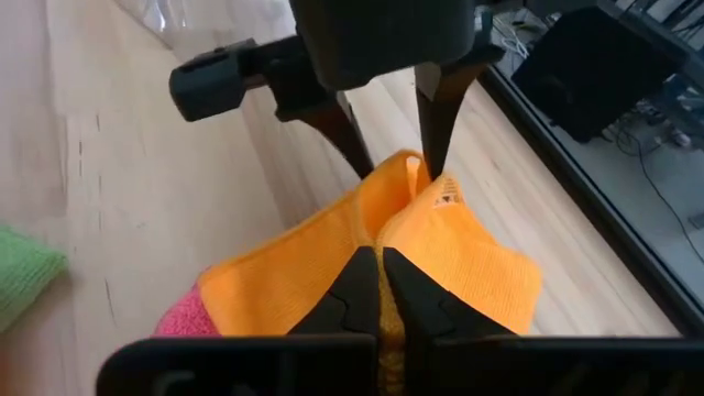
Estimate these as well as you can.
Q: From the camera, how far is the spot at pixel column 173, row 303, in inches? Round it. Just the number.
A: 7
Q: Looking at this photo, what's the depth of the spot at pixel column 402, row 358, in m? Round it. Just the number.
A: 0.08
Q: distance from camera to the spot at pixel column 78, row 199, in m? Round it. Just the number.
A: 0.20
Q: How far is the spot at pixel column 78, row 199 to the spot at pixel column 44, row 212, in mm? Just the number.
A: 16
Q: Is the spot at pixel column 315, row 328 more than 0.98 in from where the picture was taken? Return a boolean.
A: true
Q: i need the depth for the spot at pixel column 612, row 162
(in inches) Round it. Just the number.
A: 81
